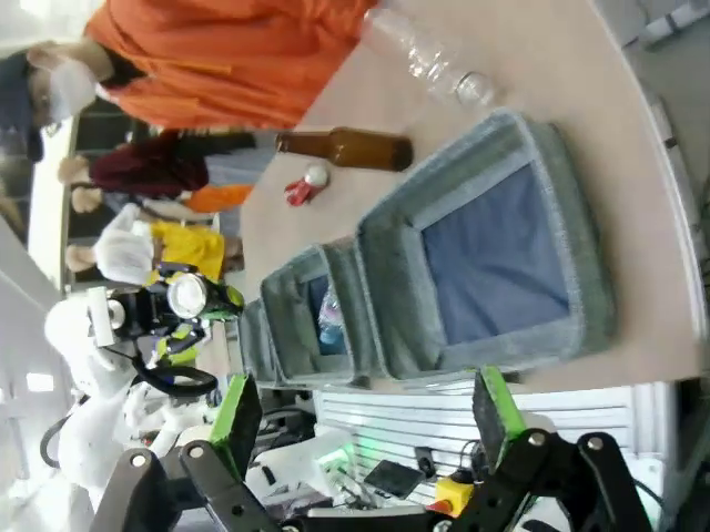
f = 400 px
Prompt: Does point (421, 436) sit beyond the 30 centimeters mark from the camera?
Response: yes

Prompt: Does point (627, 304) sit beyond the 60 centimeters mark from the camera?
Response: no

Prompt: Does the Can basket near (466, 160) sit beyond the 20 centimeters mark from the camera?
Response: yes

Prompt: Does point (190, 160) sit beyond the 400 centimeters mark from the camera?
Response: no

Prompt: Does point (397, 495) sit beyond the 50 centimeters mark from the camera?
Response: yes

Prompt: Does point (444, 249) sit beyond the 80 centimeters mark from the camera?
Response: no

